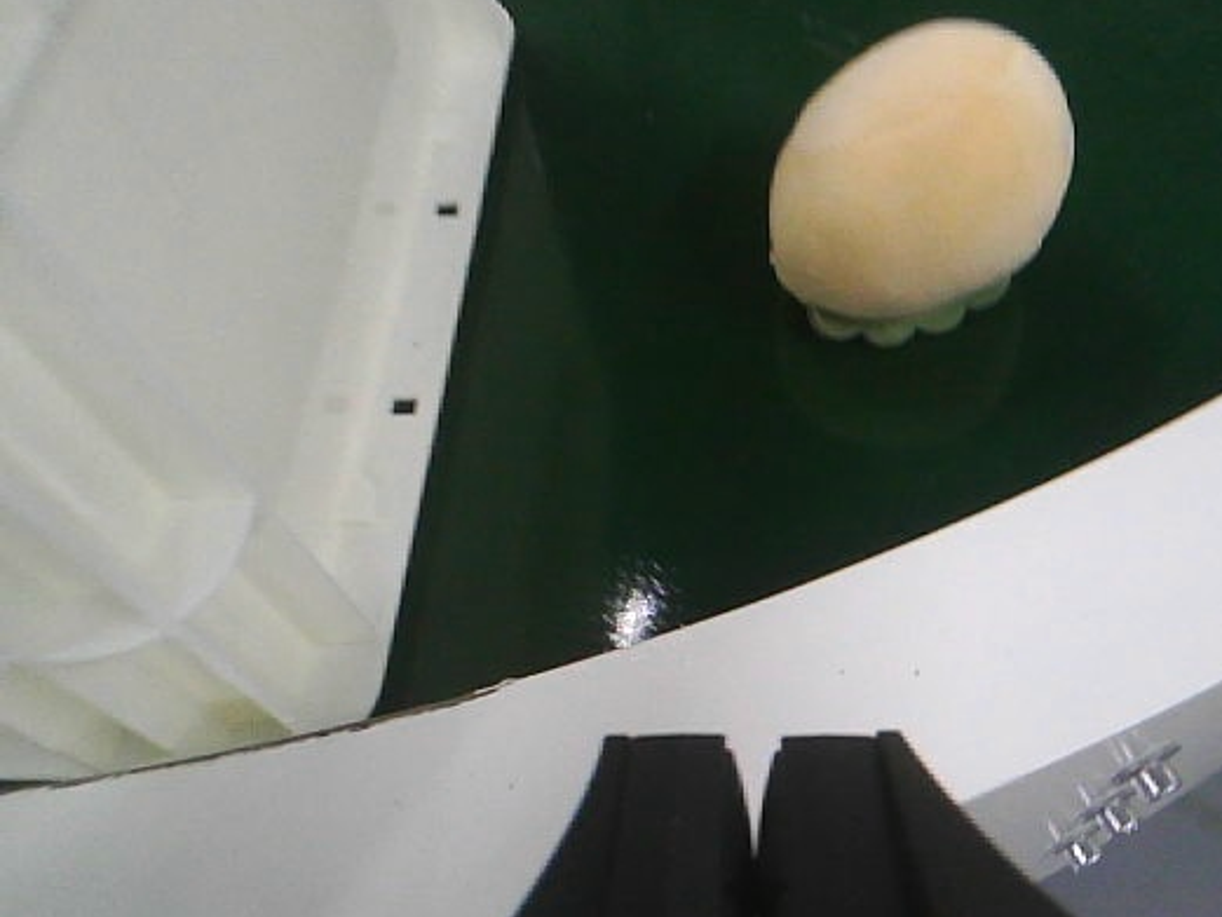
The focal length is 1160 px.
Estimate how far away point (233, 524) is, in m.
0.257
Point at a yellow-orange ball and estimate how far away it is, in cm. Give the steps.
Location: (920, 162)
Edges: (782, 288), (1056, 78)
Size in the image = √((1056 - 782)² + (288 - 78)²) = 345 px
Real size ≈ 9.8 cm
Depth = focal length × real size / size in the image = 1160 × 9.8 / 345 = 33.0 cm
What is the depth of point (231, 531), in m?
0.256
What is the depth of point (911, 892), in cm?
8.7
